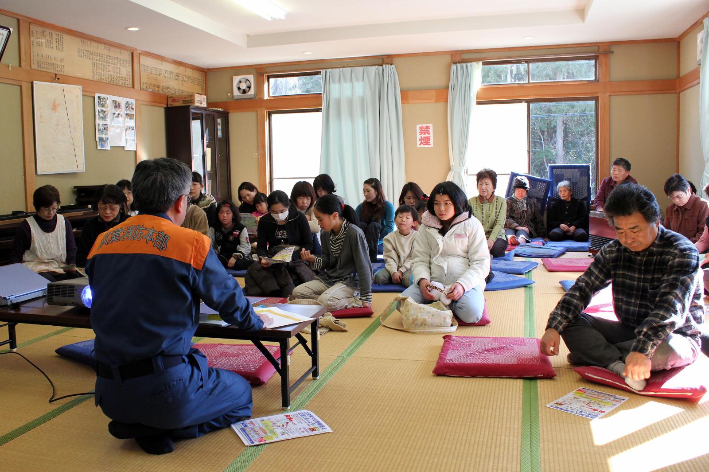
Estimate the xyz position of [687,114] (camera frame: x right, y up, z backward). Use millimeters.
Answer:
(4091, 1495, -7164)

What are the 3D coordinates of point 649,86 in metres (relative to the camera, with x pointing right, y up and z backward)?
(3.82, 1.94, -7.57)

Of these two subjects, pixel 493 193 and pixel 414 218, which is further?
pixel 493 193

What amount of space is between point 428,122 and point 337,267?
15.5 ft

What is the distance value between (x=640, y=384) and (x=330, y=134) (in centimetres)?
667

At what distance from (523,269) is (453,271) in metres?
1.54

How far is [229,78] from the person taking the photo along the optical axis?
8922mm

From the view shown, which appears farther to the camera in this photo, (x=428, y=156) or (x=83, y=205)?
(x=428, y=156)

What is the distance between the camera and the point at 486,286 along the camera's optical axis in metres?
4.66

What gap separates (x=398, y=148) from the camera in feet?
27.5

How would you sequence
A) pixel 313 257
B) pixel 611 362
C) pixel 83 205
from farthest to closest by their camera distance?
1. pixel 83 205
2. pixel 313 257
3. pixel 611 362

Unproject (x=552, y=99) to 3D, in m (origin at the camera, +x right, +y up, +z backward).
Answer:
(2.69, 1.86, -7.93)

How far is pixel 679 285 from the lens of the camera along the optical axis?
2.34 metres

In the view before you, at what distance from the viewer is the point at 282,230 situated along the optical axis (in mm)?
4711

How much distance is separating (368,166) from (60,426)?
257 inches

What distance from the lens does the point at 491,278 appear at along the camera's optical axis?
4750 mm

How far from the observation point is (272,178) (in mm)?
9125

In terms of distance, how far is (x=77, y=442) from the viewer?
2.20 metres

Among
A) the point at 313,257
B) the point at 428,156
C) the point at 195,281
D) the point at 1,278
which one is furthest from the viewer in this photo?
the point at 428,156

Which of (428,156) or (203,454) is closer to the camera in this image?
(203,454)

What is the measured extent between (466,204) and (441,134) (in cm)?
455

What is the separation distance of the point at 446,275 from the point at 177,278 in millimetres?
2271

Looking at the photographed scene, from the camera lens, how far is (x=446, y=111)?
8219mm
